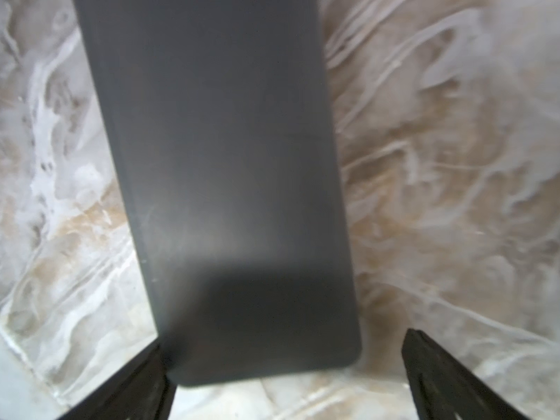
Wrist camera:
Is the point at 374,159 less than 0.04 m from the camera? No
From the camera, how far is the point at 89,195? Approx. 0.106 m
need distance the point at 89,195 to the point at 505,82 Approx. 0.173 m
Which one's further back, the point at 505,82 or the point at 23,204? The point at 23,204
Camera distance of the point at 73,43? Approx. 0.098 m
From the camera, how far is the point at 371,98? Approx. 0.090 m
